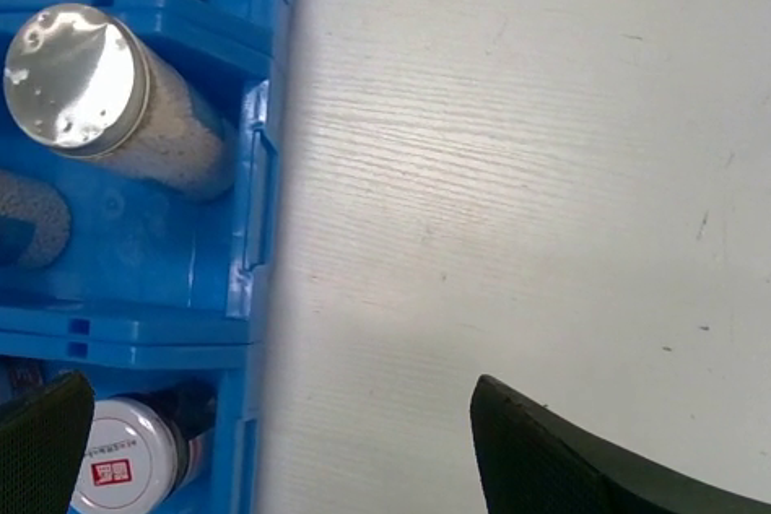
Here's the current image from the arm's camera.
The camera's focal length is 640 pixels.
Query: How far does the squat silver-lidded jar located at (90,93) lie from the point of view of this shot? Answer in a sentence.
Result: From the lens, the squat silver-lidded jar located at (90,93) is about 24.7 centimetres away.
Query: Planning a pinch grasp on the squat silver-lidded jar located at (90,93): how wide is it? Answer in a sentence.
Result: A gripper closing on the squat silver-lidded jar located at (90,93) needs an opening of about 5.1 centimetres.
